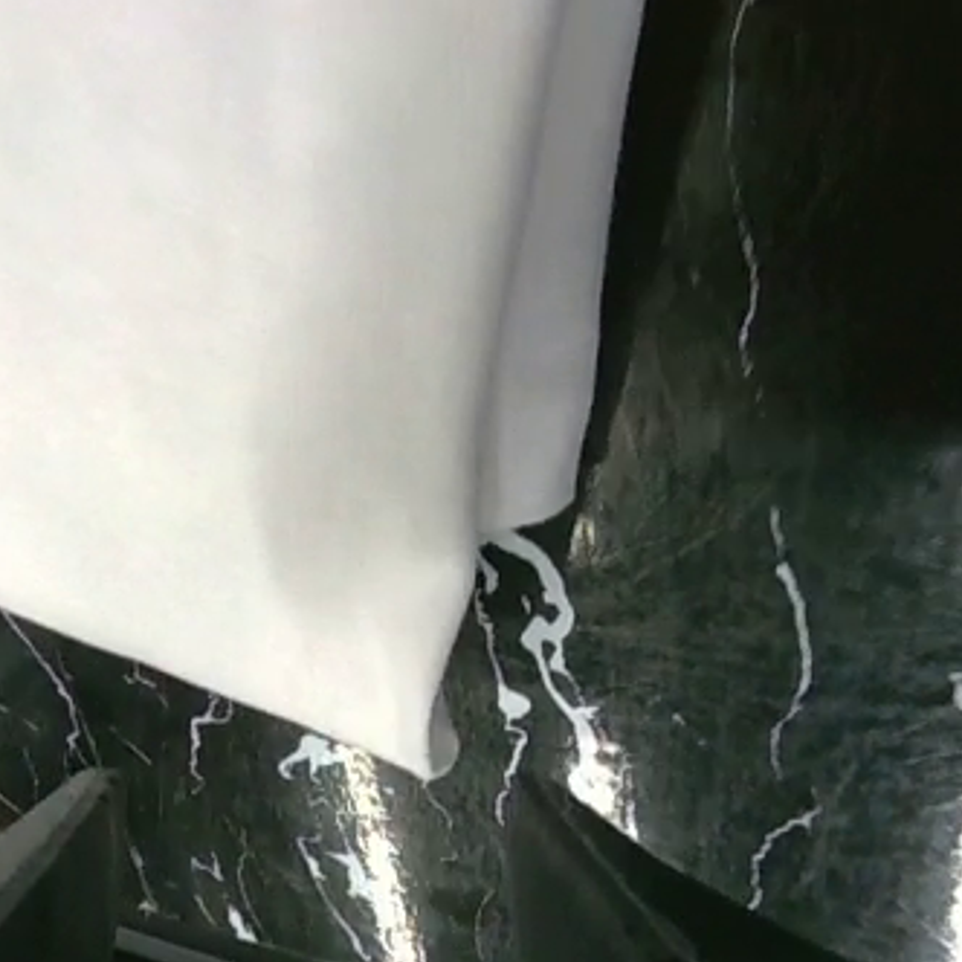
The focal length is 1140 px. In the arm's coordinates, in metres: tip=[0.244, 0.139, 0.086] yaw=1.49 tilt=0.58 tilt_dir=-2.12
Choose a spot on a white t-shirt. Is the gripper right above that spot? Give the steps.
White t-shirt: at (53, 291)
Spot straight below the gripper: (460, 624)
Offset right in the picture ≈ -0.073 m
Offset up in the picture ≈ 0.044 m
Picture right, in the arm's axes = (cos(yaw), sin(yaw)) = (cos(1.49), sin(1.49)) = (0.081, 0.997)
Picture up, in the arm's axes = (-sin(yaw), cos(yaw)) = (-0.997, 0.081)
Move = offset right × picture right + offset up × picture up = -0.073 × (0.081, 0.997) + 0.044 × (-0.997, 0.081) = (-0.050, -0.069) m
Target = tip + move = (0.244, 0.139) + (-0.050, -0.069) = (0.194, 0.070) m
Distance to move = √((-0.050)² + (-0.069)²) = 0.085 m
Lined up (within 0.02 m)? 0.085 ≥ 0.02, so no
